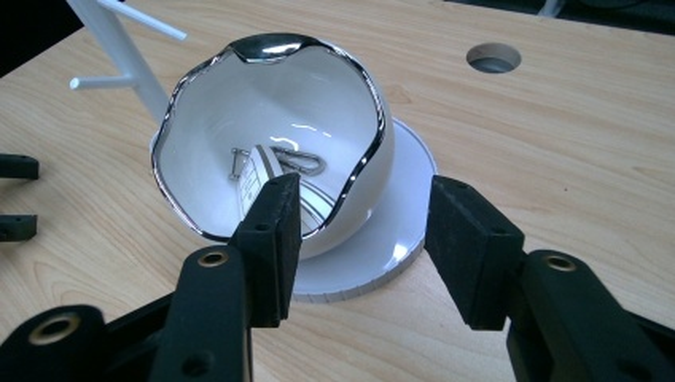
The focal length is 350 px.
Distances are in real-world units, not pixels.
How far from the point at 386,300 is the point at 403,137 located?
125 mm

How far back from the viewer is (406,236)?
22.4cm

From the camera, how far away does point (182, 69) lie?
400mm

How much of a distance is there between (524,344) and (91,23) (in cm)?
27.7

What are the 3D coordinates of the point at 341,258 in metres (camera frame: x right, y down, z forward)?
(0.003, 0.043, 0.221)

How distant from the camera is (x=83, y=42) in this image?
474mm

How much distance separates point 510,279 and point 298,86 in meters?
0.19

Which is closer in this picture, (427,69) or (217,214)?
(217,214)

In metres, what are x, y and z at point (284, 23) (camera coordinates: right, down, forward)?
(-0.065, -0.206, 0.425)

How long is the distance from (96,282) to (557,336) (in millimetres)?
294

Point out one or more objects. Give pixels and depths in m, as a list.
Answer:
- small metal clip (298, 161): 0.247 m
- white bowl (279, 126): 0.250 m

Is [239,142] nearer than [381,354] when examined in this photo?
No

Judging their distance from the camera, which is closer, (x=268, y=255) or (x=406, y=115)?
(x=268, y=255)

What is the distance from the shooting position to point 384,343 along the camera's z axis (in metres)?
0.20

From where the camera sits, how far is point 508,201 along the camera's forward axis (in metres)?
0.24

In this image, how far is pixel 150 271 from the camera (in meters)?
0.25

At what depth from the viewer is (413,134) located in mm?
272

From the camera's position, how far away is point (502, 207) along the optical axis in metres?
0.24
